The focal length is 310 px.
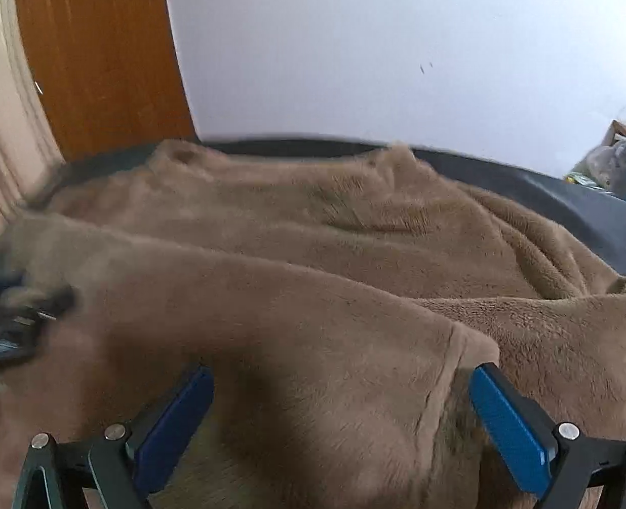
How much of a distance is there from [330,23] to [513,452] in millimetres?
1497

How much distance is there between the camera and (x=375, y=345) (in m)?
0.109

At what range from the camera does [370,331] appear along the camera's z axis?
112 millimetres

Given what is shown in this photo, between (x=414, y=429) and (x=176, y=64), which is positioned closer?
(x=414, y=429)

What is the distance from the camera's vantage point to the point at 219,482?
8.5 cm

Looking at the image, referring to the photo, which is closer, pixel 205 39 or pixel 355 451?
pixel 355 451

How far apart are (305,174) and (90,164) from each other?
0.411 m

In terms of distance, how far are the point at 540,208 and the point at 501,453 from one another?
22.1cm

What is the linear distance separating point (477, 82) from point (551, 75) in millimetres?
363

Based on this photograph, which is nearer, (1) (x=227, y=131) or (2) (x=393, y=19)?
(2) (x=393, y=19)

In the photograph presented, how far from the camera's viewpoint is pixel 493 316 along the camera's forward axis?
117mm

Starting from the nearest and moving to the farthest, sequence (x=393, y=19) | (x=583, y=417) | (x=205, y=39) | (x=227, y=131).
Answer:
(x=583, y=417)
(x=393, y=19)
(x=205, y=39)
(x=227, y=131)

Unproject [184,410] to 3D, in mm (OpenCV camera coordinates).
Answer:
(-42, 48, 83)

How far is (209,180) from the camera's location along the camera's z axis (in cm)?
22.6

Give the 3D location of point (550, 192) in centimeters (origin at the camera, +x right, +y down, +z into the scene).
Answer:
(22.3, -6.4, 22.9)

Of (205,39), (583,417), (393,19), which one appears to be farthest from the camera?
(205,39)

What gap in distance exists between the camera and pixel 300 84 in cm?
136.8

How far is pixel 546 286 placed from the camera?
13.3 cm

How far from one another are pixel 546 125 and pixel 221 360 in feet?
5.228

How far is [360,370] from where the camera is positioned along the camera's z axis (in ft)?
0.339

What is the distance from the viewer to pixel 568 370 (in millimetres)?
91

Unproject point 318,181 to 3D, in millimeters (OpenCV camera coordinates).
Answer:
(3, -47, 198)

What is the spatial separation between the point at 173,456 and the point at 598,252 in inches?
11.50
